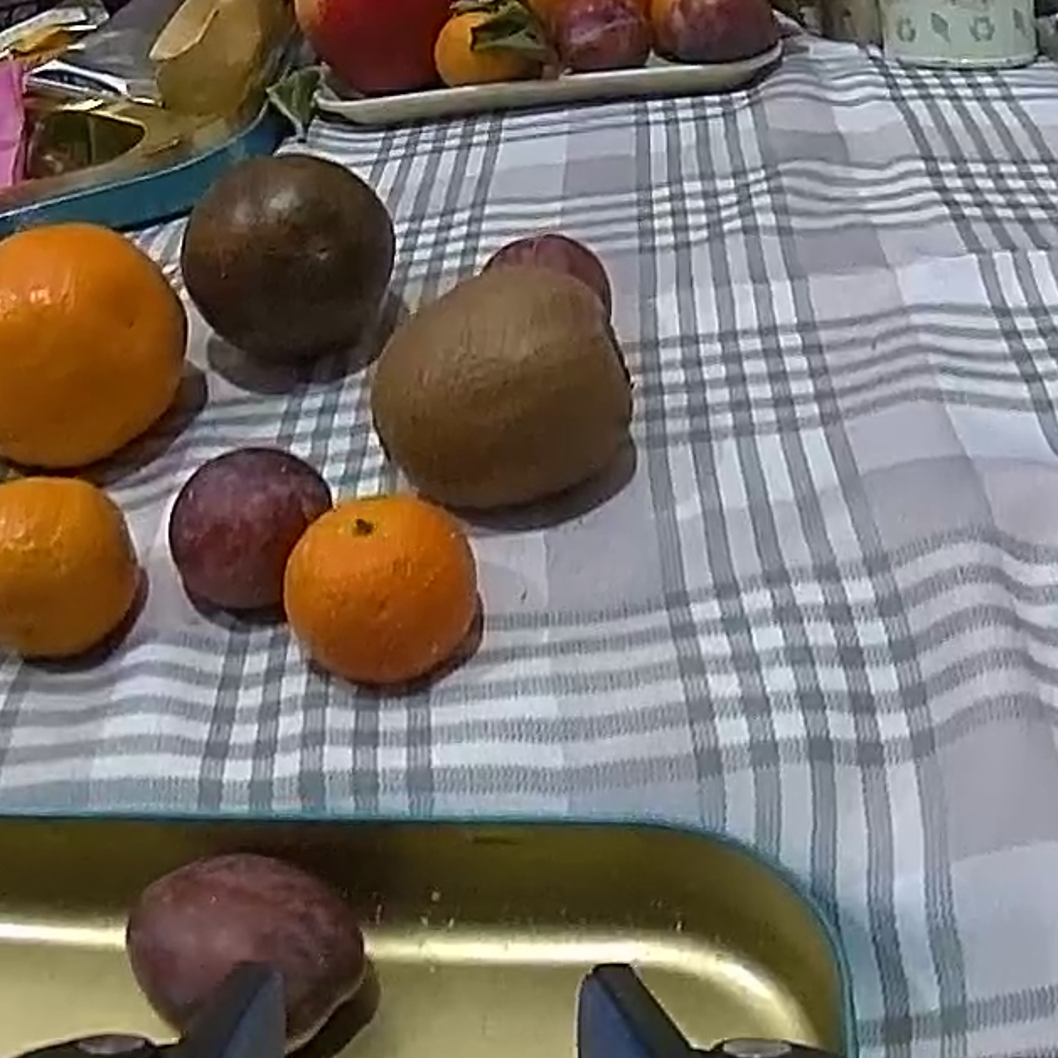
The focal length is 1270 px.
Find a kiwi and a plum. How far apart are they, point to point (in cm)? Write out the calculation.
Kiwi: pixel (499, 391), depth ≈ 26.6 cm
Plum: pixel (246, 506), depth ≈ 27.0 cm
Offset in the image plane ≈ 6.0 cm
Depth offset = 27.0 - 26.6 = 0.4 cm
Total distance = sqrt(offset in the image plane^2 + depth offset^2) = sqrt(6.0^2 + 0.4^2) = 6.0 cm
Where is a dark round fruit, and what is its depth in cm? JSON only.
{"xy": [283, 255], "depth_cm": 32.0}
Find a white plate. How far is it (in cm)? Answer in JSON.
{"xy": [657, 80], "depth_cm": 43.4}
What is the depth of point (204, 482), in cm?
27.7
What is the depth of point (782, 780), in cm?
23.0
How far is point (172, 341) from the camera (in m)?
0.334
